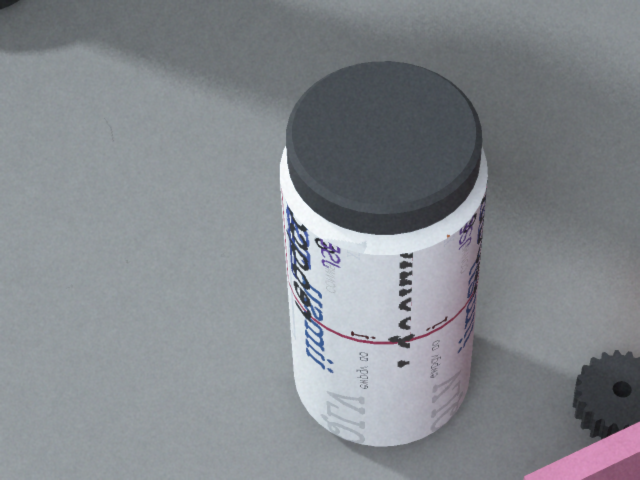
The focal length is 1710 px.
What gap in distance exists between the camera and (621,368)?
2.111 ft

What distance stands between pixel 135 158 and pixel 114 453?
14.1 centimetres

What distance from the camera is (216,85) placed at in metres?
0.747

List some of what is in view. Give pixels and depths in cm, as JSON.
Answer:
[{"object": "jar", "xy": [383, 249], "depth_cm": 53.4}]

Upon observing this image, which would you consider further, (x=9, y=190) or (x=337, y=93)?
(x=9, y=190)

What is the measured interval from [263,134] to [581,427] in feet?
0.621

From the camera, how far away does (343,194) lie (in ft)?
1.718

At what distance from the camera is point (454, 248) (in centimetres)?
54.6

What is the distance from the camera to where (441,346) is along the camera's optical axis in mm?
590

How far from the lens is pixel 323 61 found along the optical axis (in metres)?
0.754

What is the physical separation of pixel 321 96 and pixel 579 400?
0.552 feet

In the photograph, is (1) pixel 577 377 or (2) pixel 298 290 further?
(1) pixel 577 377

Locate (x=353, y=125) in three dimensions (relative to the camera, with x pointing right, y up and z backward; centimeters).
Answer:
(1.1, 3.6, -53.9)

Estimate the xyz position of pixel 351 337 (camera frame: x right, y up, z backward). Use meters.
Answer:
(0.011, -0.033, -0.577)

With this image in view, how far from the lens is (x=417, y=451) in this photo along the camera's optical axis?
0.640m

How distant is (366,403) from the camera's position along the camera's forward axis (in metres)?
0.611

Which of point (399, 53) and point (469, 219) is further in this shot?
point (399, 53)

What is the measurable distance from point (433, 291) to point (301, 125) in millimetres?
70
